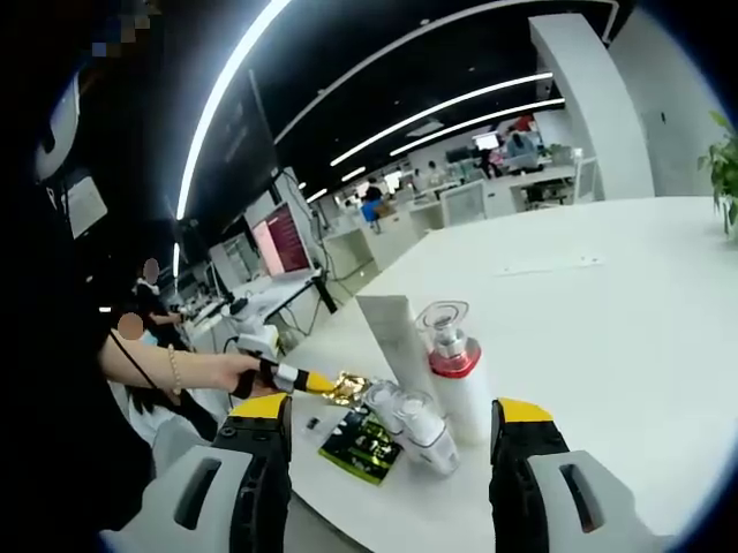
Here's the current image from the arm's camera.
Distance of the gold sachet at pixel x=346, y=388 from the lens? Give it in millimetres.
~373 mm
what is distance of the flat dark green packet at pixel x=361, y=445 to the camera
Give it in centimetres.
~26.7 cm
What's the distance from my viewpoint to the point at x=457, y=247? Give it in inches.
~33.8 in
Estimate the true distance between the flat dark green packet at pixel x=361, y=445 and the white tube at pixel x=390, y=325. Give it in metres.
~0.188 m
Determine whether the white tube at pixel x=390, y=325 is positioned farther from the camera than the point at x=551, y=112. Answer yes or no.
no
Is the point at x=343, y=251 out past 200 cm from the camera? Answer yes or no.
yes
